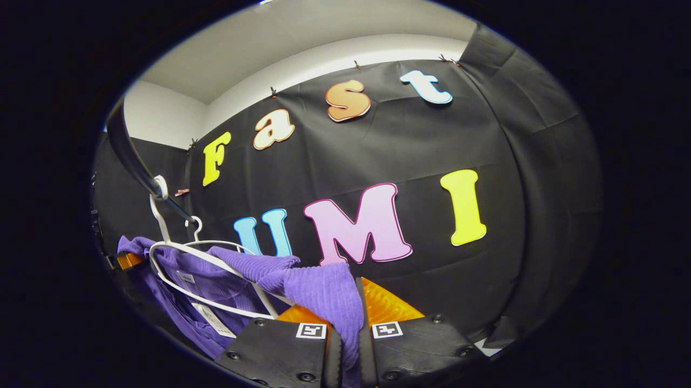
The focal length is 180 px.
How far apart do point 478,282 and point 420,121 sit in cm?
75.5

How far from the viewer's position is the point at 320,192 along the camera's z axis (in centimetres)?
61.3

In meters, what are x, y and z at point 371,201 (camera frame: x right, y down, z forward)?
(0.081, 0.009, 0.556)

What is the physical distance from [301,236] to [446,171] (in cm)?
58.3

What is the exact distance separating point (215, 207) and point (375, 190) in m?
0.807

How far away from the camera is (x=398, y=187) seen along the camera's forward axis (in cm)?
54.2

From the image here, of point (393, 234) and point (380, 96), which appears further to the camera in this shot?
point (380, 96)

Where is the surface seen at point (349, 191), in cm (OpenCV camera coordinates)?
(0.9, -2.8, 58.5)

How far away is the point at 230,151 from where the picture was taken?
0.729 metres

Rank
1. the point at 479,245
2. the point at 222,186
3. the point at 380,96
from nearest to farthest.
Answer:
1. the point at 479,245
2. the point at 380,96
3. the point at 222,186

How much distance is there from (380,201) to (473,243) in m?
0.382

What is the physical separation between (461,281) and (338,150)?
0.726 meters

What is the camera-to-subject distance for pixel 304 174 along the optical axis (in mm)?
638

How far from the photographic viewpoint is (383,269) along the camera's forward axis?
0.524 m

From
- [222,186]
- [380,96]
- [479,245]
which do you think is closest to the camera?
[479,245]

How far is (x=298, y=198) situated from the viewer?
0.630 m

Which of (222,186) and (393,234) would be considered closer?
(393,234)

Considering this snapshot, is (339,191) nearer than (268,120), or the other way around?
(339,191)

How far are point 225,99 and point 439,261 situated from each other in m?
2.503

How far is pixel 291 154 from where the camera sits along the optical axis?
0.661m

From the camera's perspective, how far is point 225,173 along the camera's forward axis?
717 millimetres

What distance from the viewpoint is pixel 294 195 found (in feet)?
2.086

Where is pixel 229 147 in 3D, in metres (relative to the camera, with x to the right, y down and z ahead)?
(-0.636, -0.314, 0.735)
